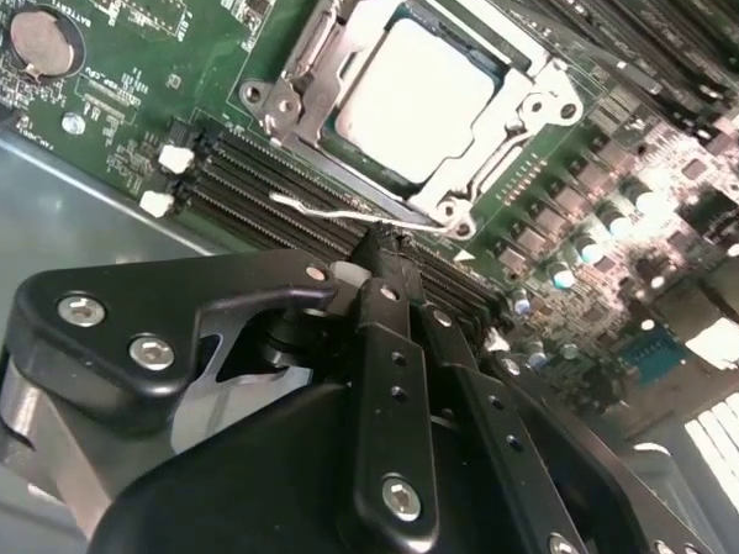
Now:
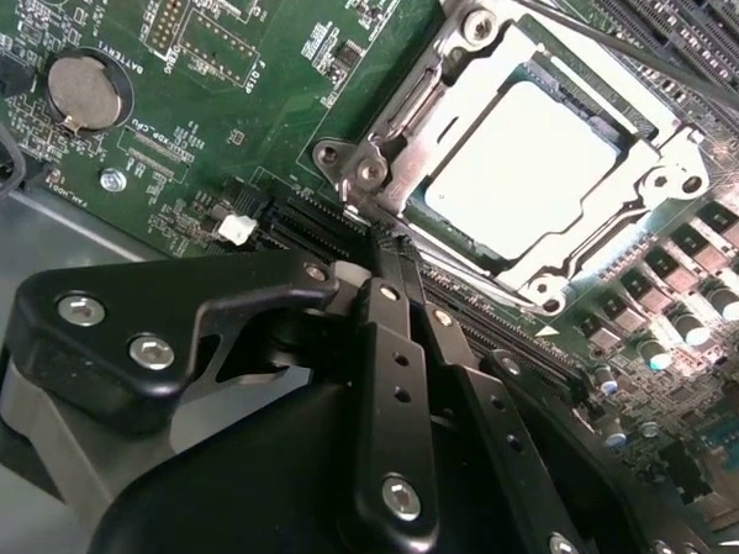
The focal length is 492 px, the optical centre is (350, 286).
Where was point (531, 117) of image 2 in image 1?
[415, 51]
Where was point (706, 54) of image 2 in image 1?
out of view
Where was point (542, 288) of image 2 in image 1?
[448, 210]
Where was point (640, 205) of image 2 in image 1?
[524, 130]
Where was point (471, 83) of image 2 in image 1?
[362, 22]
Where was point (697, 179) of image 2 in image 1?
[573, 106]
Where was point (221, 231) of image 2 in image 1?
[161, 160]
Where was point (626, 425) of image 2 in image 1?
[548, 348]
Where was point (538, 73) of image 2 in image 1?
[420, 12]
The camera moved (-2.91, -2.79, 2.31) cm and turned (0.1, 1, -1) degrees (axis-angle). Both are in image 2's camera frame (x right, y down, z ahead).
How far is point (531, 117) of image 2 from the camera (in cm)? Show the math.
Match in image 1: (415, 51)
Lens distortion: small
Without the rotation = (415, 51) rotated by (-0.1, -1, 1) degrees = (410, 54)
Parallax in x = 410 − 531 = -121 px
Pixels from centre = 410 − 350 = 60 px
Depth = (focal length × move right − pixels from centre × move ahead) ÷ parallax = (492 × (-2.91) − 60 × 2.31) ÷ (-121) = (-1431.72 − 138.6) ÷ (-121) = -1570.32 ÷ (-121) = 13.0 cm
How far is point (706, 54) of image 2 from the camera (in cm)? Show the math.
Match in image 1: out of view, so can't triangulate
Depth by eye ≈ 12.5 cm
